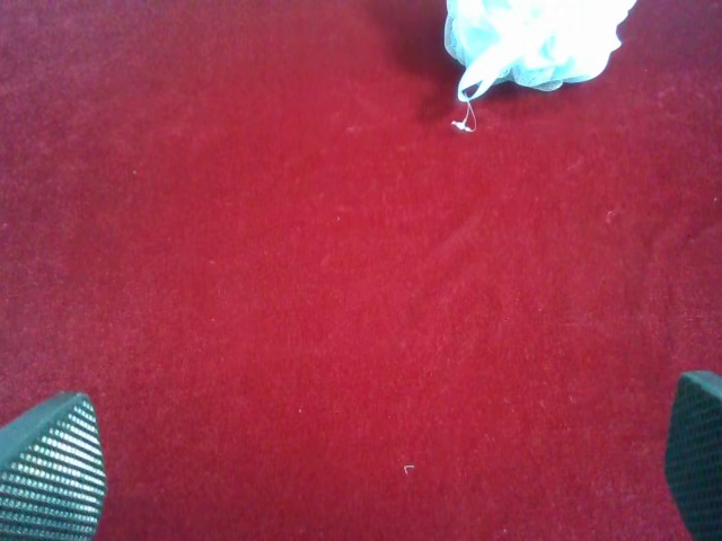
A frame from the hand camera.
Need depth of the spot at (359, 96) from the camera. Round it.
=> 0.51 m
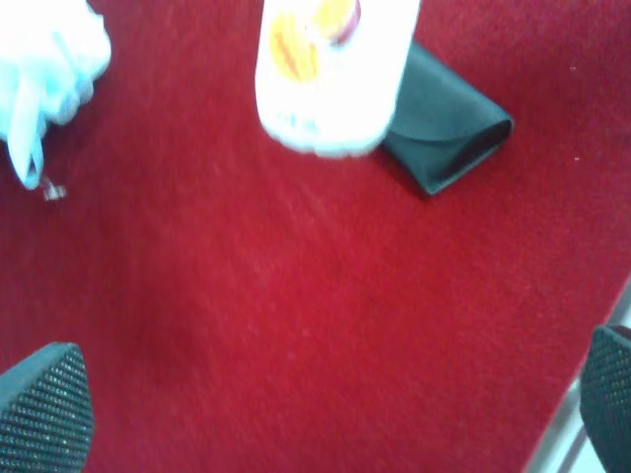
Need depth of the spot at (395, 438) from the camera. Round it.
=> 0.37 m
